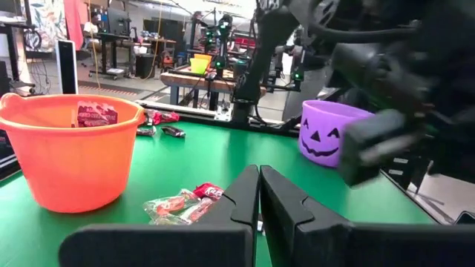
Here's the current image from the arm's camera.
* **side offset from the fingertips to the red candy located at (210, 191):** 5.7cm to the left.
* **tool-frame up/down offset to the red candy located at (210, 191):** 15.9cm down.
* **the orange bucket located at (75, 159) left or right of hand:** Left.
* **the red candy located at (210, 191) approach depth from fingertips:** 23.3cm.
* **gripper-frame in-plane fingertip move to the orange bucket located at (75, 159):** 19.7cm to the left, 6.3cm down.
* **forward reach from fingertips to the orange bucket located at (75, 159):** 14.9cm.
